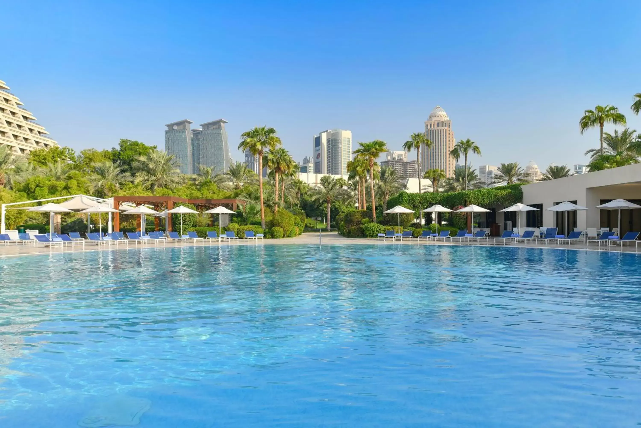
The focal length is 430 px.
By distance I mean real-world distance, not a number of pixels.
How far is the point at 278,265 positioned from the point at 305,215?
32.5 metres

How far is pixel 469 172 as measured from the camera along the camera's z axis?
52688 mm

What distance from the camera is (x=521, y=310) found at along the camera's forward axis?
332 inches

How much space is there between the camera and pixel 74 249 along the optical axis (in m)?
23.4

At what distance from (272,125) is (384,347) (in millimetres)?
29446

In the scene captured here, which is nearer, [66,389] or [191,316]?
[66,389]

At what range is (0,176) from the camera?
126ft

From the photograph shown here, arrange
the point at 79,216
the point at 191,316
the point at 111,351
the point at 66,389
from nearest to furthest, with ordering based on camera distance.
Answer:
the point at 66,389, the point at 111,351, the point at 191,316, the point at 79,216

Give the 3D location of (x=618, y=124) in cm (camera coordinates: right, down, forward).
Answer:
(2183, -659, 3122)

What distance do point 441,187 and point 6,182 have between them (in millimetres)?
49799

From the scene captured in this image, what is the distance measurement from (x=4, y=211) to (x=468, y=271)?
29.0m

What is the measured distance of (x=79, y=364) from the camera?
5.66 meters

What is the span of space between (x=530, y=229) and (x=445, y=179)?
97.8 ft

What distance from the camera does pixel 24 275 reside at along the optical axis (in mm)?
13500

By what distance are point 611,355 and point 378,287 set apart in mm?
5983

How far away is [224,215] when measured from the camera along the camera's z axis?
34938 mm

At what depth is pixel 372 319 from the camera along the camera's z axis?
26.0ft

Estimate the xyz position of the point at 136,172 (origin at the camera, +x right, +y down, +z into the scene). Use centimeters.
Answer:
(-2214, -501, 5125)

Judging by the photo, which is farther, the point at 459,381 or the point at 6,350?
the point at 6,350

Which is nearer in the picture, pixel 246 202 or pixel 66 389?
pixel 66 389

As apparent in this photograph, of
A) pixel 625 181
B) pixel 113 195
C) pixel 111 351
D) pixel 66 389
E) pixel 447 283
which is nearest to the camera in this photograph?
pixel 66 389

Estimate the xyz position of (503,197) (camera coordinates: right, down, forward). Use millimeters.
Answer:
(14270, -1309, 33219)

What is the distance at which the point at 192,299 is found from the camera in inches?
384
